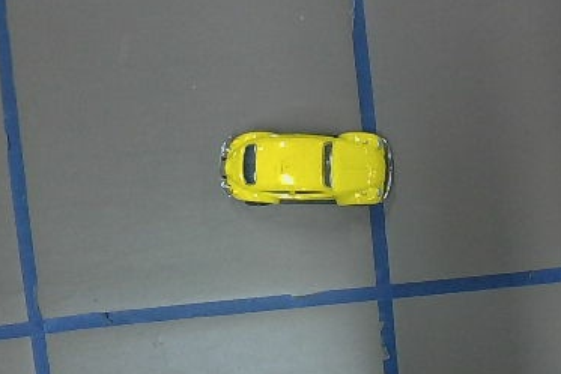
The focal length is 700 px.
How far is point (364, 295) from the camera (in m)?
0.481
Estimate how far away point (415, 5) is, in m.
0.472
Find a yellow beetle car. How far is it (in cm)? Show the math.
Location: (268, 168)
Edges: (221, 168), (391, 168)
Apparent span = 391 - 221 = 170 px
Real span ≈ 11.3 cm
Depth = focal length × real span / apparent span = 700 × 11.3 / 170 = 46.5 cm
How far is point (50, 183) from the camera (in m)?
0.477
